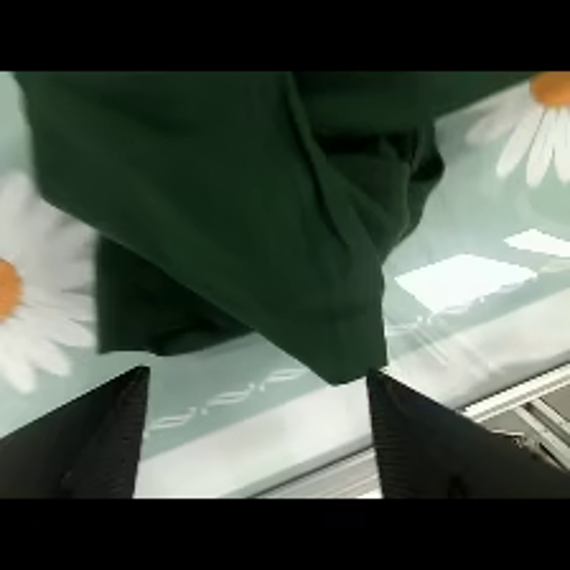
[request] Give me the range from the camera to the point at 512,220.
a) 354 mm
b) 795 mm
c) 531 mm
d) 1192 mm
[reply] a
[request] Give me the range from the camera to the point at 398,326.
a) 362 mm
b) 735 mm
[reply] a
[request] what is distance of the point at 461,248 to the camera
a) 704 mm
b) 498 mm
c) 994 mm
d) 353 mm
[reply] d
